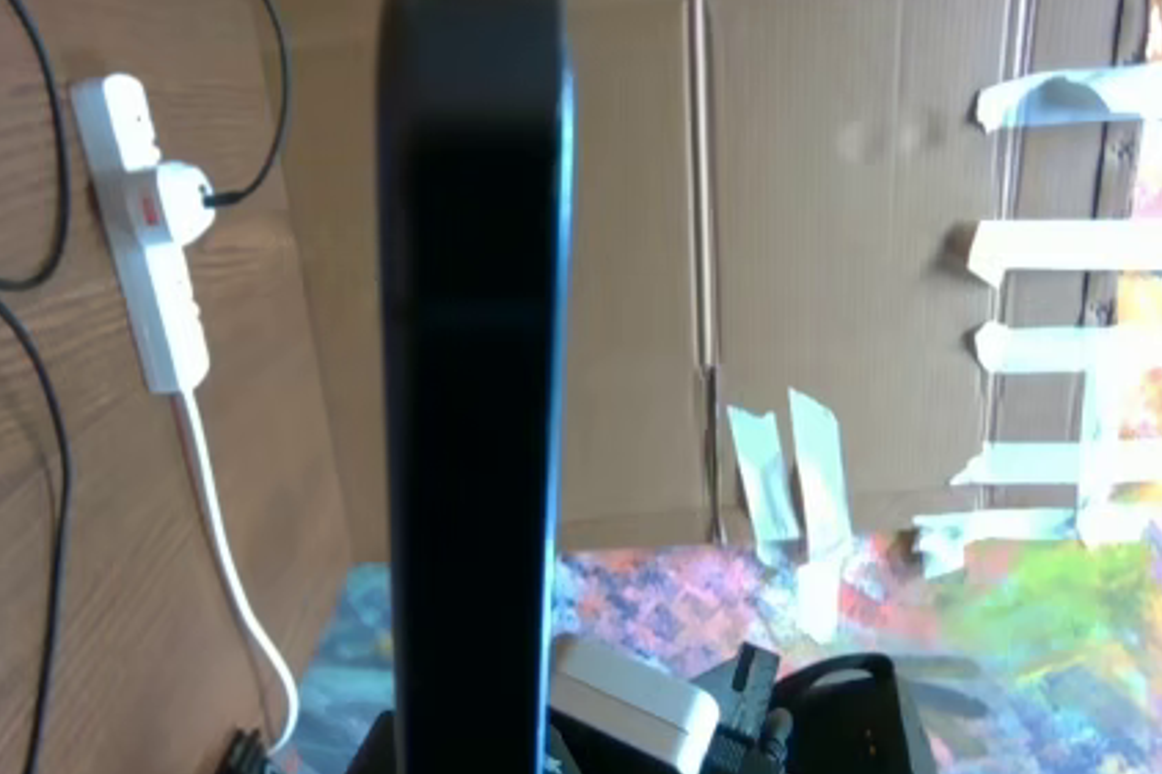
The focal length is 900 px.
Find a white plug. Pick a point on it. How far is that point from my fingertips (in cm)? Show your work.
Where the fingertips would meet: at (472, 759), depth ≈ 9.5 cm
White plug: at (152, 191), depth ≈ 55.2 cm
Ahead = object depth - fingertip depth = 55.2 - 9.5 = 45.7 cm
Right of the fingertips ≈ -20.2 cm
Down from the fingertips ≈ -18.9 cm
Distance = sqrt(ahead^2 + right^2 + down^2) = sqrt(45.7^2 + (-20.2)^2 + (-18.9)^2) = 53.4 cm
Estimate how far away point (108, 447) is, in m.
0.561
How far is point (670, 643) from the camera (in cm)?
112.6
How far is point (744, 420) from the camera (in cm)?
100.8
